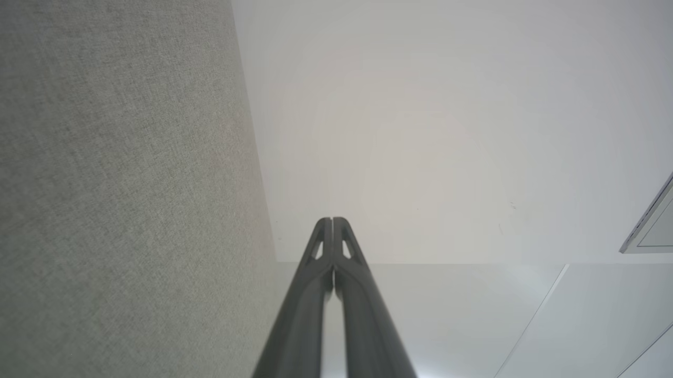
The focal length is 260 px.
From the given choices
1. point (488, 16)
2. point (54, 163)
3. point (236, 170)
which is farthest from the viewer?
point (488, 16)

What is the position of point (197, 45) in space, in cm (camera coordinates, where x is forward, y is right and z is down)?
(24.8, -13.7, -15.4)

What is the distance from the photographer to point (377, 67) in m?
0.471

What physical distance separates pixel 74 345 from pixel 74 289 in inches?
1.21

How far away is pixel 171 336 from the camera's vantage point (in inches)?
7.89

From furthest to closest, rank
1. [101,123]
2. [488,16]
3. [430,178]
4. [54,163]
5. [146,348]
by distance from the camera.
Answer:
1. [430,178]
2. [488,16]
3. [146,348]
4. [101,123]
5. [54,163]

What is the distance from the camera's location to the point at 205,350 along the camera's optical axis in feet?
0.813

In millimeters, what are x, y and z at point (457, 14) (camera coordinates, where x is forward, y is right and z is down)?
(428, 206, -319)

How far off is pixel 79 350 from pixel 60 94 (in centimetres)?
13.6

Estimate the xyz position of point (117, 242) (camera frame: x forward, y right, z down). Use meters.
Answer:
(0.154, -0.136, 0.026)

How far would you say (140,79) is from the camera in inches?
6.74

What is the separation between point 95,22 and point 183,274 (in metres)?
0.183

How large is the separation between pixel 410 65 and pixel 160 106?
0.424m

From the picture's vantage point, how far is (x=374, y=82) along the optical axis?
48.1 cm

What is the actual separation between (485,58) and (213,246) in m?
0.536

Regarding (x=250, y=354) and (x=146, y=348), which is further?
(x=250, y=354)

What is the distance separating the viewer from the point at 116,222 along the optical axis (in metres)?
0.154

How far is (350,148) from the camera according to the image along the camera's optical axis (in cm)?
54.2

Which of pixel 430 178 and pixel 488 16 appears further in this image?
pixel 430 178

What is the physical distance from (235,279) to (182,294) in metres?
0.110

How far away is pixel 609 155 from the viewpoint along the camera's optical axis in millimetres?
513

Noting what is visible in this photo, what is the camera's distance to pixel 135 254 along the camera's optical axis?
0.168m

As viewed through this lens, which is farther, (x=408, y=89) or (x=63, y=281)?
(x=408, y=89)
